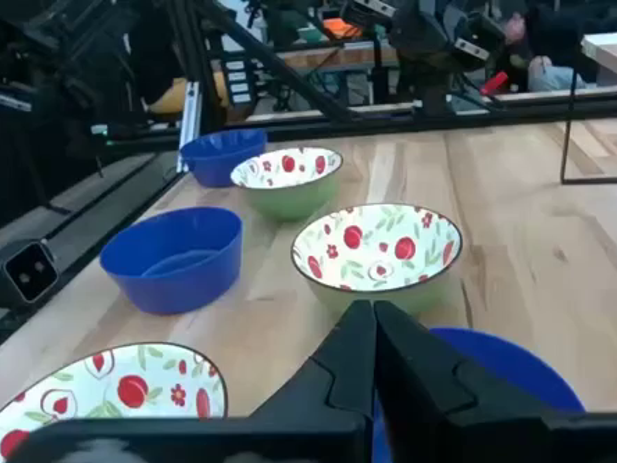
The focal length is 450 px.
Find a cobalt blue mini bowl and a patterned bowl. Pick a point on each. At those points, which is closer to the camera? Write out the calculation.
Cobalt blue mini bowl: pixel (171, 259), depth: about 43.5 cm
Patterned bowl: pixel (375, 252), depth: about 38.2 cm
Depths: 38.2 < 43.5
Closer to the camera: patterned bowl
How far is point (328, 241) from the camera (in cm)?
37.7
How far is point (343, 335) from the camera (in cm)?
8.4
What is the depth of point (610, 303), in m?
0.317
